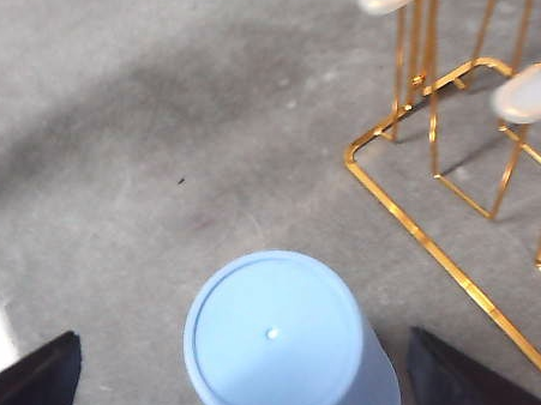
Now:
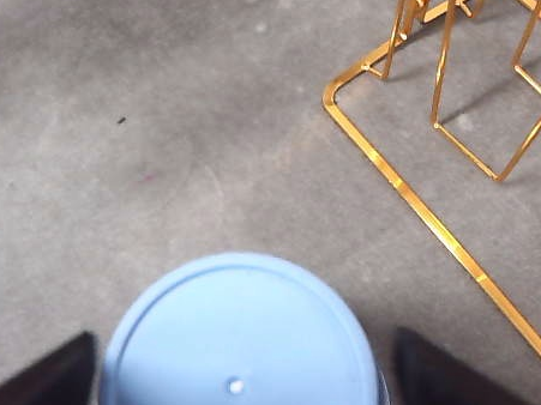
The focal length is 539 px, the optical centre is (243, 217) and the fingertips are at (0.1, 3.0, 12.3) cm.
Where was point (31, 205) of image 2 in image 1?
[110, 250]
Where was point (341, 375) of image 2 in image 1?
[339, 323]
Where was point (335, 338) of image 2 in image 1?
[333, 300]
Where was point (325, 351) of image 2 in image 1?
[327, 308]
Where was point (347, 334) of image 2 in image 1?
[342, 298]
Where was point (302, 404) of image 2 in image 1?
[319, 342]
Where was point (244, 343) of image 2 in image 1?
[279, 306]
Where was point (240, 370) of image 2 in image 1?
[274, 324]
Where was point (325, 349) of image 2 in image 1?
[327, 307]
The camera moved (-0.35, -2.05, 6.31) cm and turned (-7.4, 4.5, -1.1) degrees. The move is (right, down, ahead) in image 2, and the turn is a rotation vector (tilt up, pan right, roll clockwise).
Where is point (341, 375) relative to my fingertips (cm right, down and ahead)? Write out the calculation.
In image 1: (339, 323)
Lens distortion: small
With the camera's turn undone = (339, 323) rotated by (7.4, -4.5, 1.1) degrees = (293, 253)
Parallax in y = 253 - 375 = -122 px
Pixels from centre = 253 - 217 = 36 px
Depth = (focal length * move down - pixels from centre * move ahead) / parallax = (539 * (-2.05) - 36 * 6.31) / (-122) = (-1104.95 - 227.16) / (-122) = -1332.11 / (-122) = 10.9 cm
Right of the camera = (x - centre x) * depth / focal length = (341 - 243) * 10.9 / 539 = 2.0 cm
Down from the camera = (y - centre y) * depth / focal length = (375 - 217) * 10.9 / 539 = 3.2 cm
From the fingertips = (right, down, depth) - fingertips = (2.0, 3.2, 10.9) - (0.1, 3.0, 12.3) = (1.9, 0.2, -1.4) cm
Would closing now pinch that exact spot? yes
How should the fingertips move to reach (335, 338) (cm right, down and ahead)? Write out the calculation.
In image 1: (333, 300)
Lens distortion: small
With the camera's turn undone = (333, 300) rotated by (7.4, -4.5, 1.1) degrees = (288, 231)
Parallax in y = 231 - 338 = -107 px
Pixels from centre = 231 - 217 = 14 px
Depth = (focal length * move down - pixels from centre * move ahead) / parallax = (539 * (-2.05) - 14 * 6.31) / (-107) = (-1104.95 - 88.34) / (-107) = -1193.29 / (-107) = 11.2 cm
Right of the camera = (x - centre x) * depth / focal length = (335 - 243) * 11.2 / 539 = 1.9 cm
Down from the camera = (y - centre y) * depth / focal length = (338 - 217) * 11.2 / 539 = 2.5 cm
From the fingertips = (right, down, depth) - fingertips = (1.9, 2.5, 11.2) - (0.1, 3.0, 12.3) = (1.8, -0.5, -1.1) cm
Would closing now pinch that exact spot? yes
